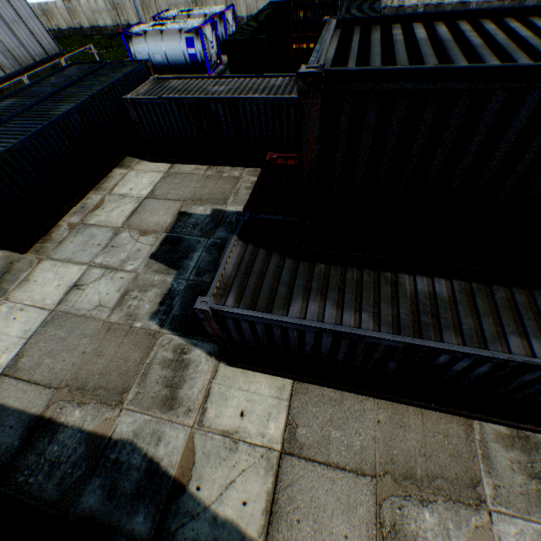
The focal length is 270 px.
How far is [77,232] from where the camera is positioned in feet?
36.3

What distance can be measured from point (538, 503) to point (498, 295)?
410 cm

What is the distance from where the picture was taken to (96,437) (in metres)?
6.32

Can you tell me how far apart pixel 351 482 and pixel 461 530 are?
76.8 inches

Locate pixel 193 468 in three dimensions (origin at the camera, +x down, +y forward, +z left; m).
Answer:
(4.24, 5.79, 1.66)

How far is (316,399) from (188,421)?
3.07 meters

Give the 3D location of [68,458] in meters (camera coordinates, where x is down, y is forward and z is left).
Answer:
(4.24, 6.10, 4.57)

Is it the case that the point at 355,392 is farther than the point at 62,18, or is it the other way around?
the point at 62,18

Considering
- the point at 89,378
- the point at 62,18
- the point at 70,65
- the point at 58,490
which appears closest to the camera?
the point at 58,490

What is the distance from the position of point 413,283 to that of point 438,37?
359 cm

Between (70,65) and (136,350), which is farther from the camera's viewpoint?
(70,65)

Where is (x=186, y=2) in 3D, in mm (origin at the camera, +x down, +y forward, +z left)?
(-31672, 31922, 9926)

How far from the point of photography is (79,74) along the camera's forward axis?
1497 centimetres

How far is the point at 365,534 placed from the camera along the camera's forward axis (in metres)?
4.95

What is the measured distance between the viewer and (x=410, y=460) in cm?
557

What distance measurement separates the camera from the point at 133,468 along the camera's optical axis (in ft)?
19.3

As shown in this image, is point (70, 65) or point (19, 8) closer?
point (70, 65)

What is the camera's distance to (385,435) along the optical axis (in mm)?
5863

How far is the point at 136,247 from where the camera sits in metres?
10.2

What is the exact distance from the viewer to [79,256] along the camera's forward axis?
10.2 meters

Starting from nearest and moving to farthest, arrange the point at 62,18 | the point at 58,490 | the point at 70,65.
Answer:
1. the point at 58,490
2. the point at 70,65
3. the point at 62,18

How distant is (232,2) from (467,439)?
4347 centimetres

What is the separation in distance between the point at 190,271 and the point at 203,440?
199 inches
